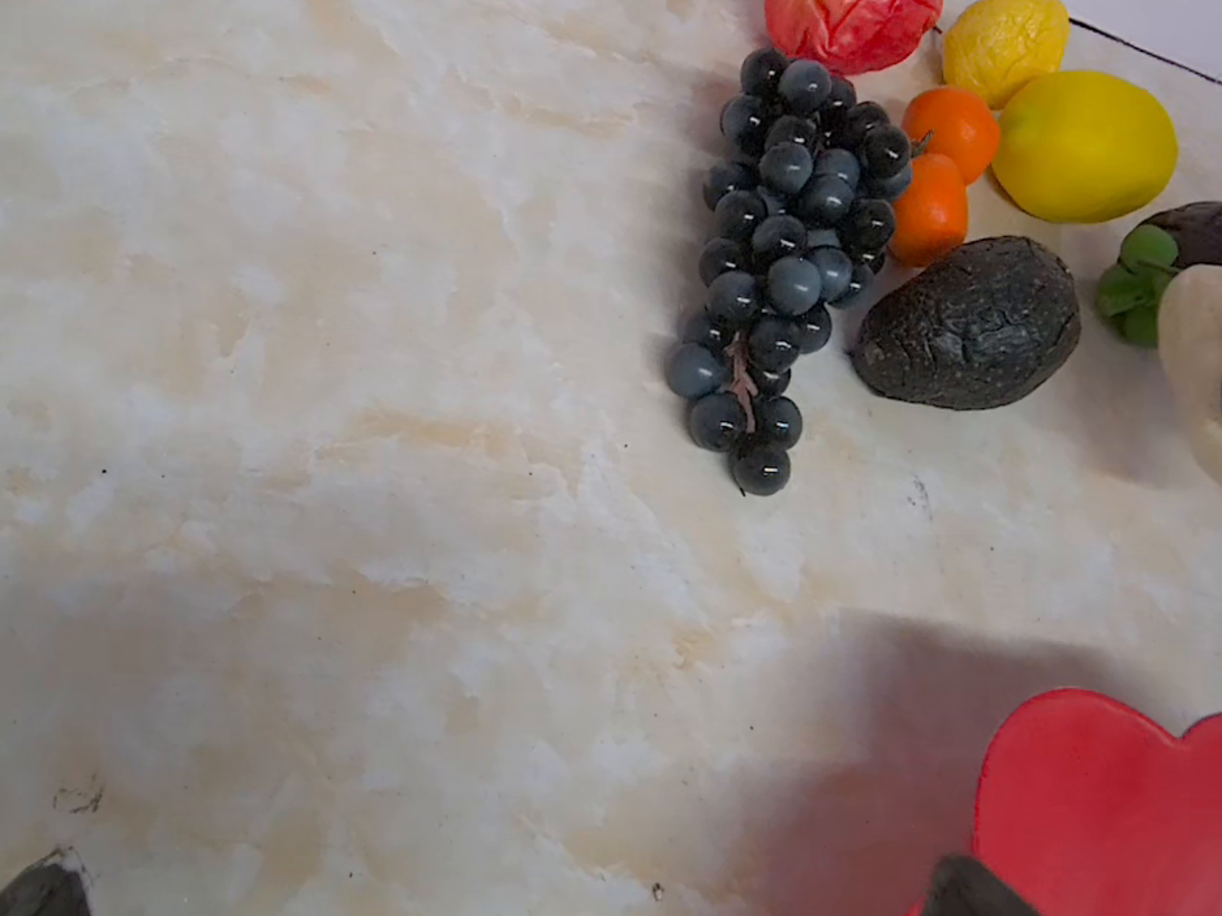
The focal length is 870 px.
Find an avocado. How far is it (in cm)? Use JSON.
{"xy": [971, 332], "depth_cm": 30.6}
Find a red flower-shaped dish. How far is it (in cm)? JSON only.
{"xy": [1214, 859], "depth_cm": 25.6}
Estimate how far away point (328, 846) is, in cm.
20.6
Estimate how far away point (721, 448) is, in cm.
28.9
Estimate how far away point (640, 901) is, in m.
0.223
